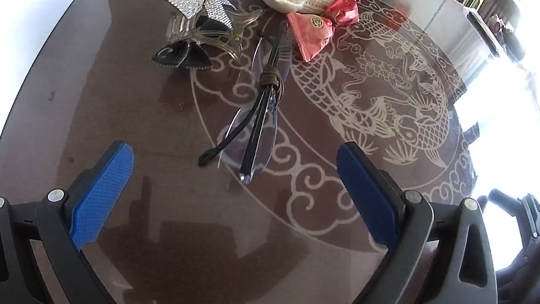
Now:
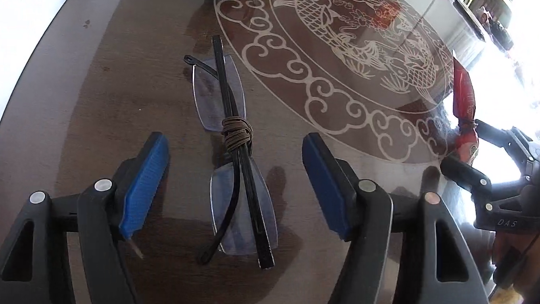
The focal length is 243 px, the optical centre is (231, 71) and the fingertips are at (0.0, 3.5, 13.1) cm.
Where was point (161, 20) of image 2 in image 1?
[129, 93]
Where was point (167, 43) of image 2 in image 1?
[133, 128]
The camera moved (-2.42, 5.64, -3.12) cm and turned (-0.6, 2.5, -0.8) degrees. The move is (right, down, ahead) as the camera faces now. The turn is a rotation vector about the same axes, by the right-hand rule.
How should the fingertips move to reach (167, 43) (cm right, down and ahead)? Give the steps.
Match in image 1: (133, 128)
Lens distortion: small
Corrected for the turn = (133, 128) rotated by (0.6, -2.5, 0.8) degrees = (120, 125)
Shift in y = 125 - 43 = 82 px
Pixels from centre = 125 - 71 = 54 px
Depth = (focal length * move down - pixels from centre * move ahead) / shift = (243 * 5.64 - 54 * (-3.12)) / 82 = (1370.52 - (-168.48)) / 82 = 1539 / 82 = 18.8 cm
Right of the camera ~ -5.1 cm
Down from the camera ~ -2.2 cm
Offset = (right, down, depth) - fingertips = (-5.1, -2.2, 18.8) - (0.0, 3.5, 13.1) = (-5.1, -5.7, 5.7) cm
Between the fingers? no
